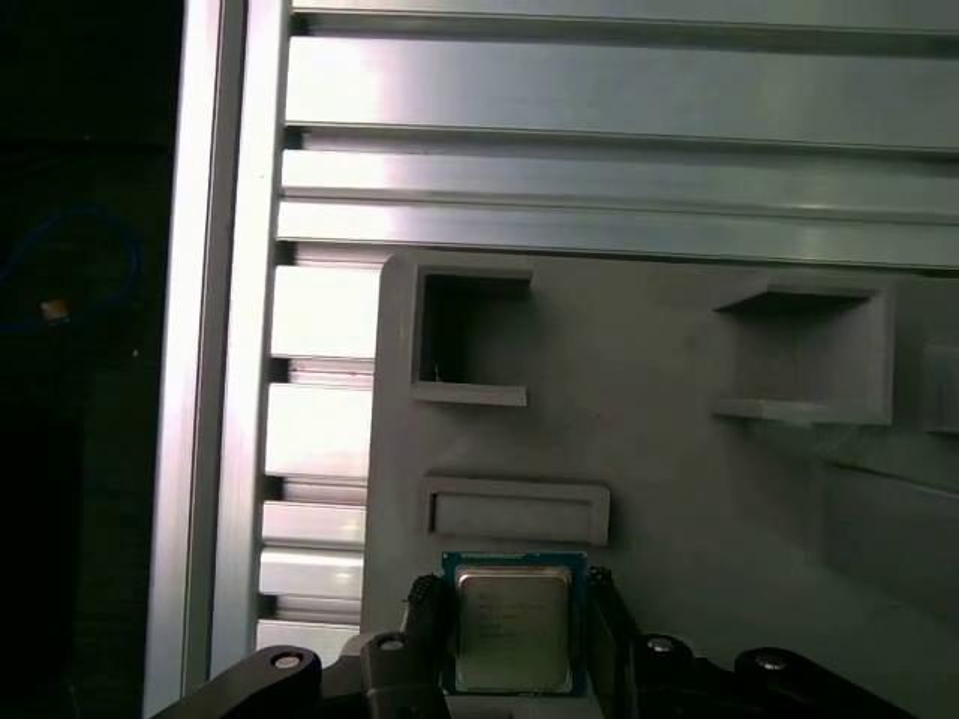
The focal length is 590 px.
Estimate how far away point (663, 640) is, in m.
0.11
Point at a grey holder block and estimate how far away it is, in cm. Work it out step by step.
Pixel: (465, 508)
Edges: (422, 505), (609, 516)
Apparent span = sqrt((609 - 422)^2 + (516 - 505)^2) = 187 px
Real span ≈ 5.6 cm
Depth = focal length * real span / apparent span = 590 * 5.6 / 187 = 17.7 cm
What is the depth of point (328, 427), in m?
0.20
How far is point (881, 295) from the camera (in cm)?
15.0
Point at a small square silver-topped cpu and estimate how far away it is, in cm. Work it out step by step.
Pixel: (514, 607)
Edges: (459, 629), (568, 629)
Apparent span = 568 - 459 = 109 px
Real span ≈ 2.7 cm
Depth = focal length * real span / apparent span = 590 * 2.7 / 109 = 14.6 cm
